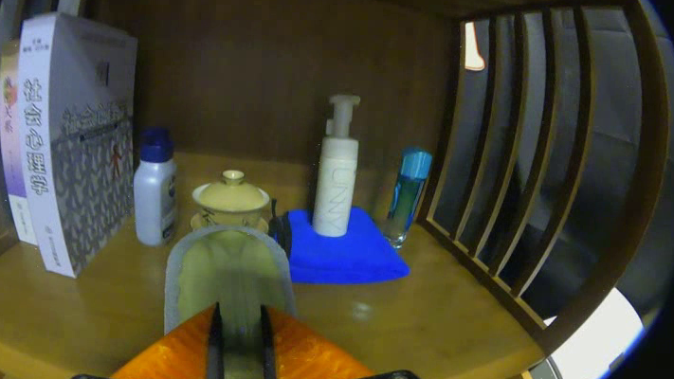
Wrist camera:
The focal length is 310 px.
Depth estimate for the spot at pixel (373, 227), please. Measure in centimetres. 38.4 cm
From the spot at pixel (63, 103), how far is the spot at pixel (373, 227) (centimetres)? 35.5 cm
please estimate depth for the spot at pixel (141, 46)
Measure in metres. 0.298 m
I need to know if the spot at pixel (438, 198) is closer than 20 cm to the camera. No
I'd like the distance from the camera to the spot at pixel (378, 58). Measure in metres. 0.389 m
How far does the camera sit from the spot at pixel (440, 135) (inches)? 17.8 in
